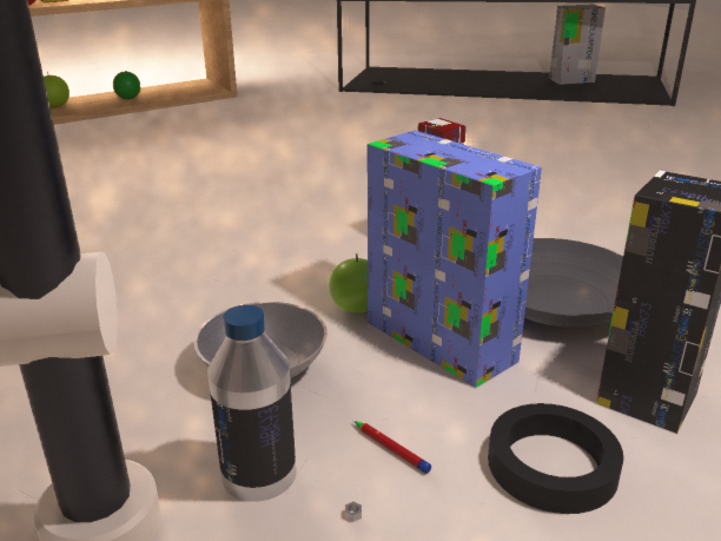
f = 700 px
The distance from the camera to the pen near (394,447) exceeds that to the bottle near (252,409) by 3 in.
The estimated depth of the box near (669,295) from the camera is 23 in.
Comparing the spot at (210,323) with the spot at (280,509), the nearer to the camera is the spot at (280,509).
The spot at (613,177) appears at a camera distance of 48 in.
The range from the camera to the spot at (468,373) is 27 in.
